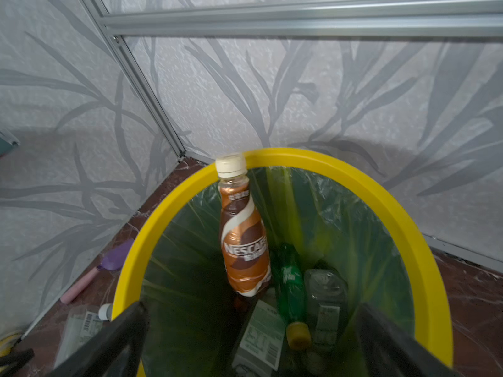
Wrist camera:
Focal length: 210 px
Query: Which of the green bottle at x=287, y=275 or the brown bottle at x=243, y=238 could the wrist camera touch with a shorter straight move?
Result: the brown bottle
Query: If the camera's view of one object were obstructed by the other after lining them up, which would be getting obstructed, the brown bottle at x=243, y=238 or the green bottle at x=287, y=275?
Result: the green bottle
